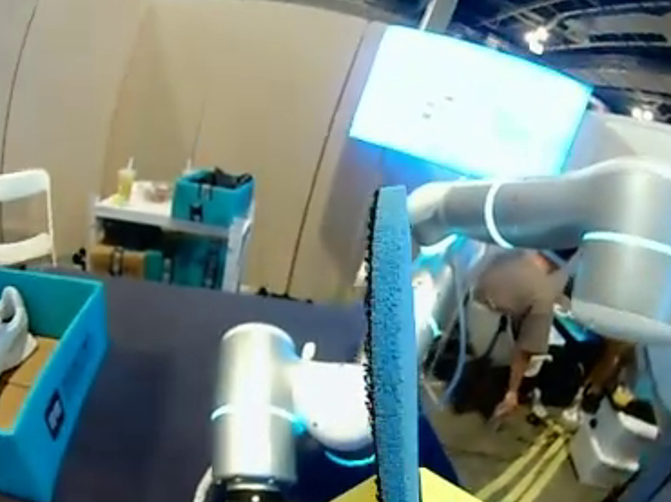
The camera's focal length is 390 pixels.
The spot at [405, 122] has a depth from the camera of 1.817 metres.
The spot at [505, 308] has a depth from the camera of 1.762 metres.
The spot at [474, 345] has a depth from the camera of 1.997 metres.
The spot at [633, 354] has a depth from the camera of 2.052 metres.
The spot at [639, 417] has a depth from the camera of 1.362 metres.
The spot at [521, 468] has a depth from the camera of 1.546 metres.
